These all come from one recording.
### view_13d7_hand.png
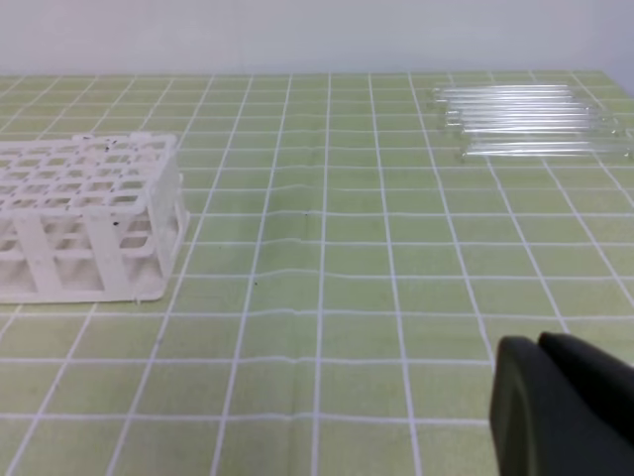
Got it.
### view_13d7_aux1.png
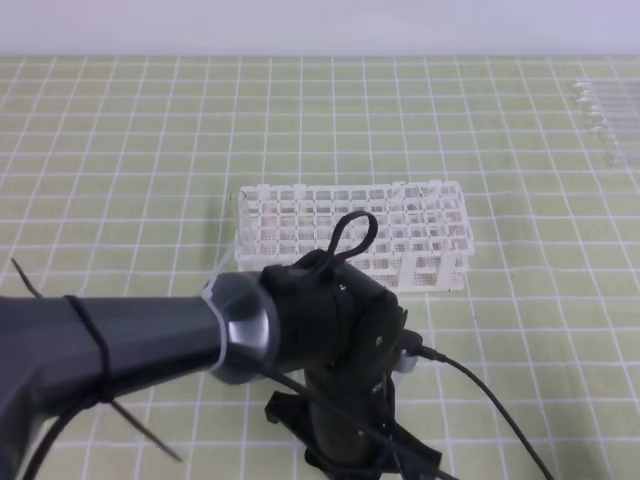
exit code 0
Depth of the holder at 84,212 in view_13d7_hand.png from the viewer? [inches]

13.5 in.

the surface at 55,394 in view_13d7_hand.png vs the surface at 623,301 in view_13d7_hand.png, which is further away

The surface at 623,301 in view_13d7_hand.png.

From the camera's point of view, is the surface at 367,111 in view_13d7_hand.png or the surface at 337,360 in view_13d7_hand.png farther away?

The surface at 367,111 in view_13d7_hand.png.

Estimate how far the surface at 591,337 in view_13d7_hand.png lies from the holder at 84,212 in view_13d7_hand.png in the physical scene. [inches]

11.9 in.

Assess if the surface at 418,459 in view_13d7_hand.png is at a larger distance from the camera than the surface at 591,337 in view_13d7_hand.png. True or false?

False.

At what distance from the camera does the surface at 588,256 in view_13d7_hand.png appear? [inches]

16.7 in.

